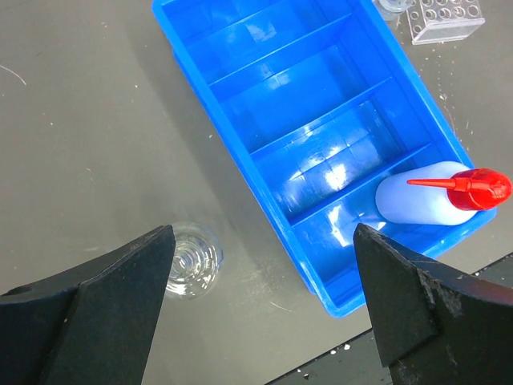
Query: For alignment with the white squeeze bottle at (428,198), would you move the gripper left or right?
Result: right
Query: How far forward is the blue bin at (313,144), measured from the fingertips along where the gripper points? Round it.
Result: 21 cm
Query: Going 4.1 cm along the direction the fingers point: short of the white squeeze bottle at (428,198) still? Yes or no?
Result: yes
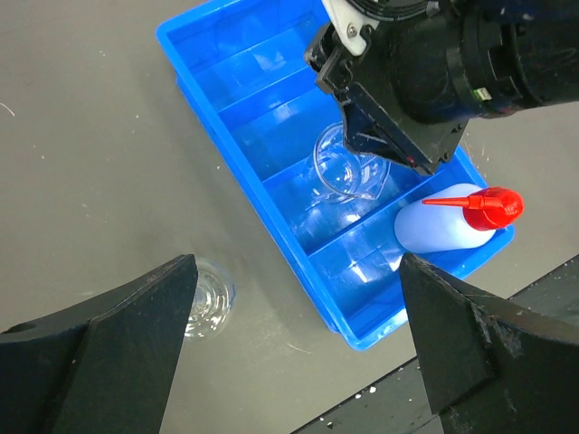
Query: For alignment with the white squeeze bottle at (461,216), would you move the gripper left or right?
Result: right
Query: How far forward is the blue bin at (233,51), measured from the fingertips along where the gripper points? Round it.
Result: 34 cm
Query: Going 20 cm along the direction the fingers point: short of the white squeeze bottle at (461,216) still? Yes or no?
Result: no
